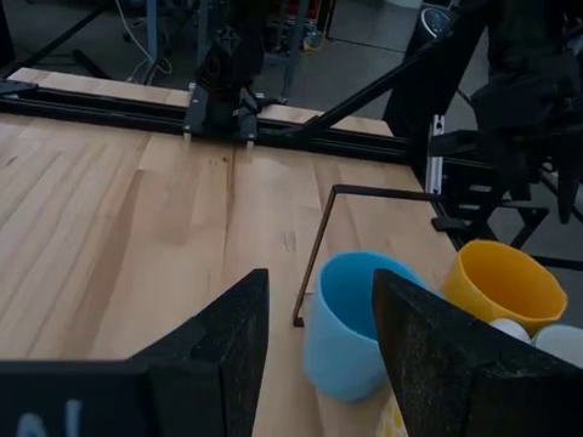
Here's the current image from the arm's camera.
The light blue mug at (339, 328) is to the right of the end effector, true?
Yes.
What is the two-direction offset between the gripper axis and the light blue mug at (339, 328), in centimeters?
You'd move 2 cm right and 11 cm down.
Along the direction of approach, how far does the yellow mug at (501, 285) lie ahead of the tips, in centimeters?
Roughly 22 cm ahead of the tips.
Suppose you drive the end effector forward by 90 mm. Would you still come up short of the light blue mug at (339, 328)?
Yes.
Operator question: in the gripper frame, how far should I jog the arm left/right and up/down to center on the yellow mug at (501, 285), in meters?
You'd move 0.18 m right and 0.12 m down.
